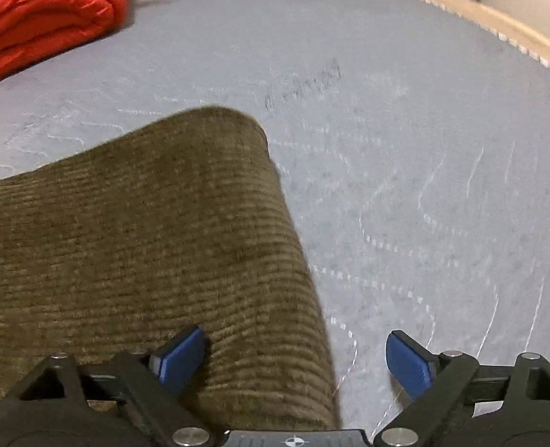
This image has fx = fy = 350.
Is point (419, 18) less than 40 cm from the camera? no
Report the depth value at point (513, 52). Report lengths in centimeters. Point (513, 52) sits 55.2 cm from the camera.
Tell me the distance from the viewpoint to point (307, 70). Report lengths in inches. In this image, the depth of point (307, 70) is roughly 18.0 in.
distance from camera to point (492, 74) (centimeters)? The distance between the lens and point (492, 74) is 45.8 cm.
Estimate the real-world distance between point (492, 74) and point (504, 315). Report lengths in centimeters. Point (504, 315) lies at a distance from point (492, 74) of about 45.3 cm.
